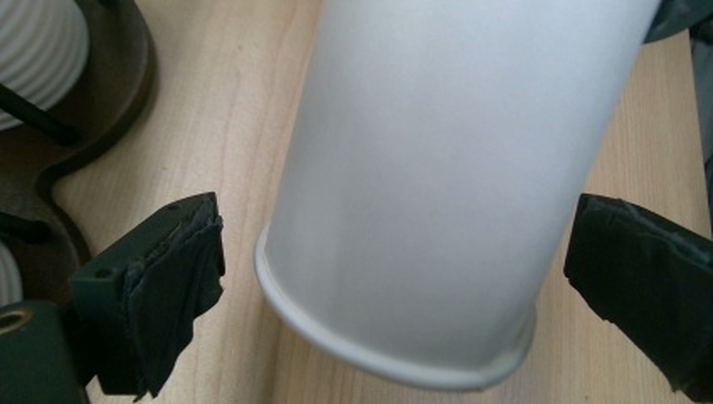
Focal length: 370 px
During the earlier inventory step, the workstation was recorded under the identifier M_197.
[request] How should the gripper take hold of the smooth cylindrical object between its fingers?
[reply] Close gently and evenly on both sides.
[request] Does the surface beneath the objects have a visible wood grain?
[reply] Yes, it does.
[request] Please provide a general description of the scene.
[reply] A smooth, pale cylindrical object with a raised rim lies between two dark gripper fingers above a light wood-grained surface. At the left is a dark brown, curved stand or holder with white, ribbed, rounded objects partly in view.
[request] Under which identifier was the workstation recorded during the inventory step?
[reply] M_197
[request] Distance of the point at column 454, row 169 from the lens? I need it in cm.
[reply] About 5.1 cm
